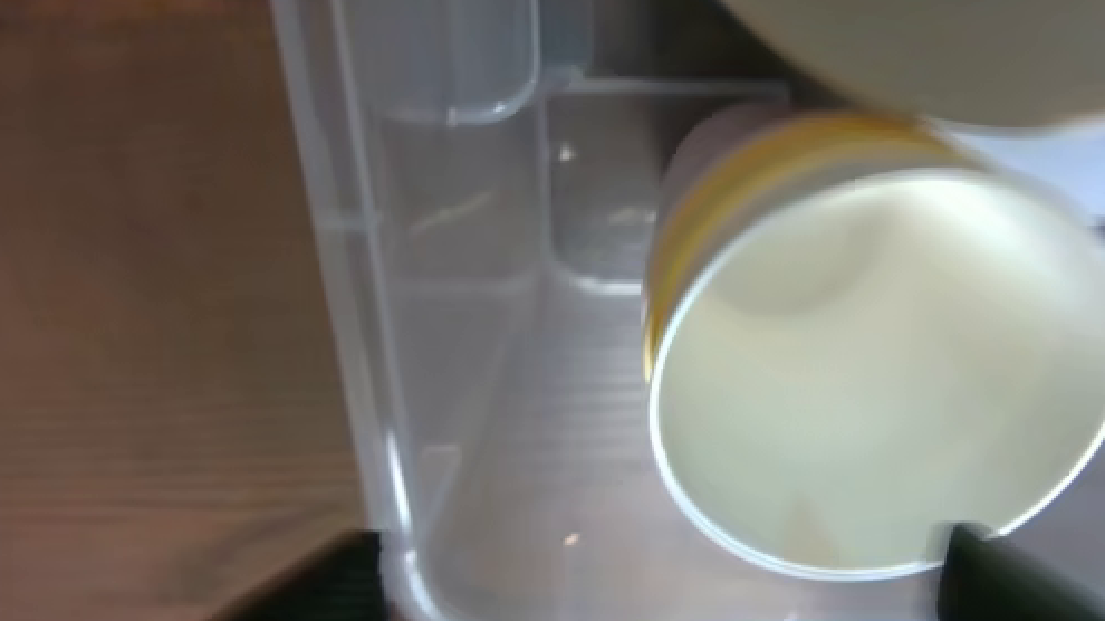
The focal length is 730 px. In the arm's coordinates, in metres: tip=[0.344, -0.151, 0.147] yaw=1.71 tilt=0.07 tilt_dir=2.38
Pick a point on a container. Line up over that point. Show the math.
Container: at (514, 50)
Spot straight below the gripper: (620, 216)
Gap right in the image ≈ -0.032 m
Gap up in the image ≈ 0.053 m
Image right, in the arm's axes = (cos(yaw), sin(yaw)) = (cos(1.71), sin(1.71)) = (-0.139, 0.990)
Image up, in the arm's axes = (-sin(yaw), cos(yaw)) = (-0.990, -0.139)
Move = gap right × image right + gap up × image up = -0.032 × (-0.139, 0.990) + 0.053 × (-0.990, -0.139) = (-0.048, -0.039) m
Target = tip + move = (0.344, -0.151) + (-0.048, -0.039) = (0.296, -0.190) m
Distance to move = √((-0.048)² + (-0.039)²) = 0.062 m
Already lined up (within 0.02 m)? 0.062 ≥ 0.02, so no
